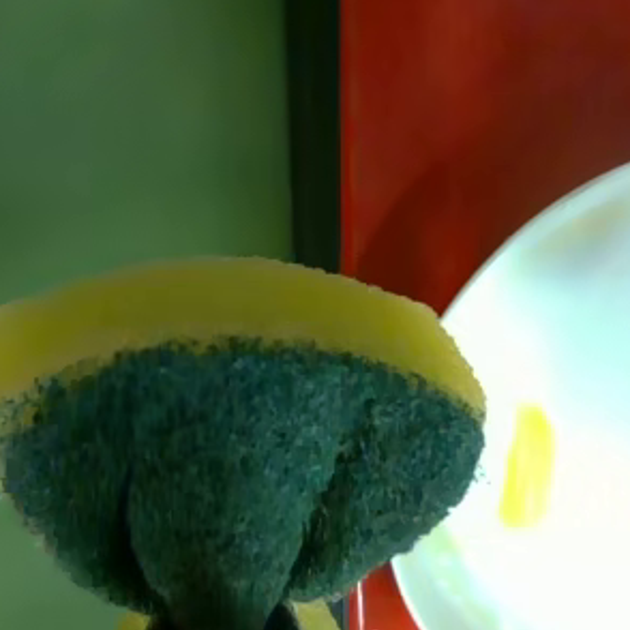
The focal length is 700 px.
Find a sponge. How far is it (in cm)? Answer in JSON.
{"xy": [221, 406], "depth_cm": 6.6}
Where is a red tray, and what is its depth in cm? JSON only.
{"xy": [526, 82], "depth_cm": 19.1}
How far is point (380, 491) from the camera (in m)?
0.077
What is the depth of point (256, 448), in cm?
6.9
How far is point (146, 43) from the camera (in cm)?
18.5
